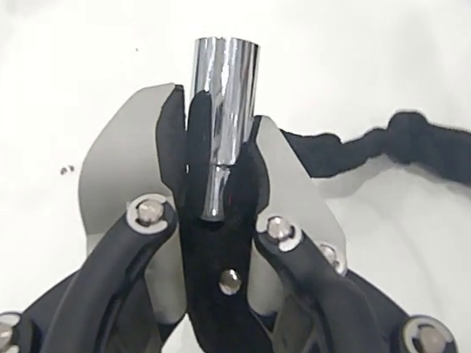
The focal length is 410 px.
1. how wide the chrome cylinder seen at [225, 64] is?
Approximately 0.017 m.
